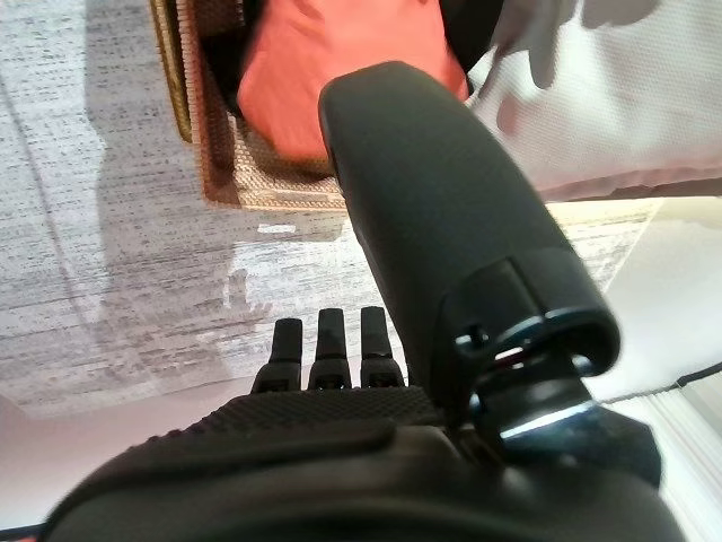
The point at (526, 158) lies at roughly 463 mm from the camera.
